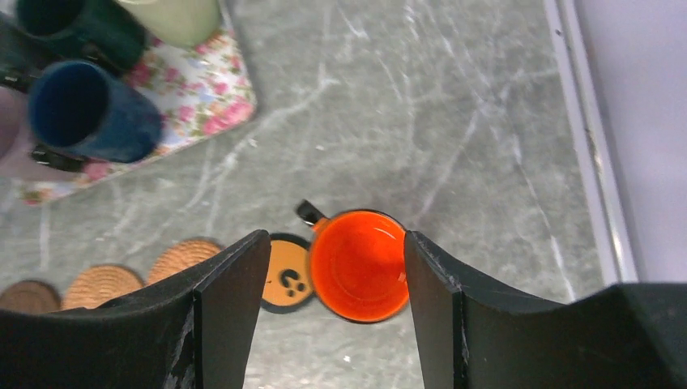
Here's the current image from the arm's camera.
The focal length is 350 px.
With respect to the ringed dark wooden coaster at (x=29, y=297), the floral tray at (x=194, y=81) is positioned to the right in the frame.
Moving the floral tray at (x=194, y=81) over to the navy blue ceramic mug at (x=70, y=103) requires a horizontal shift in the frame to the left.
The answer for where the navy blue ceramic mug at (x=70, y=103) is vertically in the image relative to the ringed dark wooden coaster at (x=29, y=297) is up.
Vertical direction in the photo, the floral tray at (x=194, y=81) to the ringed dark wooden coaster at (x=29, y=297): down.
